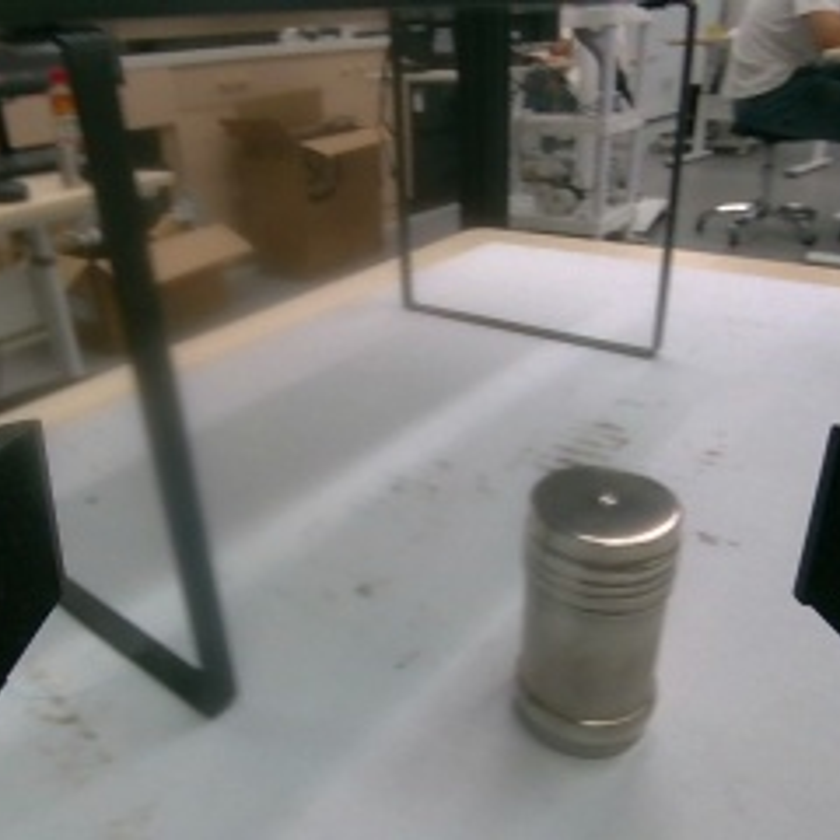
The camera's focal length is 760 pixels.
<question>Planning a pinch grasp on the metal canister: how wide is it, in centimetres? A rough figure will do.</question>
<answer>4 centimetres</answer>
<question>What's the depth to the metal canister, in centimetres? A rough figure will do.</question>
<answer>20 centimetres</answer>
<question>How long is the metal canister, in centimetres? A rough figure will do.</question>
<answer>8 centimetres</answer>
